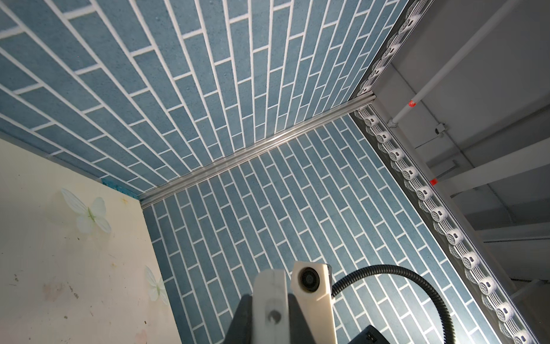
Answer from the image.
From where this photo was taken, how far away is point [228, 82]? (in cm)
Looks like 44.7cm.
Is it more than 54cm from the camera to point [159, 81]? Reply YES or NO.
NO
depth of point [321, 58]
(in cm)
53.4cm.
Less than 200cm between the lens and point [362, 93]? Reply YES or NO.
YES
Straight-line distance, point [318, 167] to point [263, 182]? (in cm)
It's about 21.1cm.
